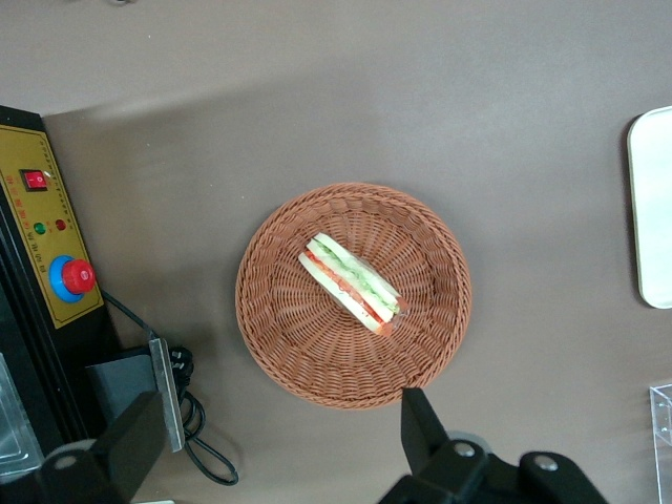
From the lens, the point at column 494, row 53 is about 50.2cm away.
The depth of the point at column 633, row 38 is 49.9cm.
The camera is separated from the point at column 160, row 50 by 50.3cm.
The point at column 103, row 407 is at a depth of 50.9cm.
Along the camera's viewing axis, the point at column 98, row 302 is 54.0cm out.
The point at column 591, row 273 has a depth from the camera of 55.5cm.
